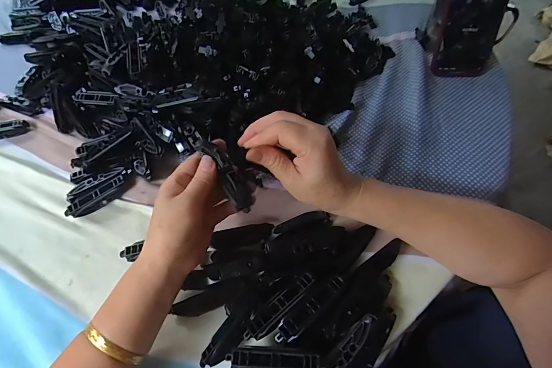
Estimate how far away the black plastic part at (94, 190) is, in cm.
40.3
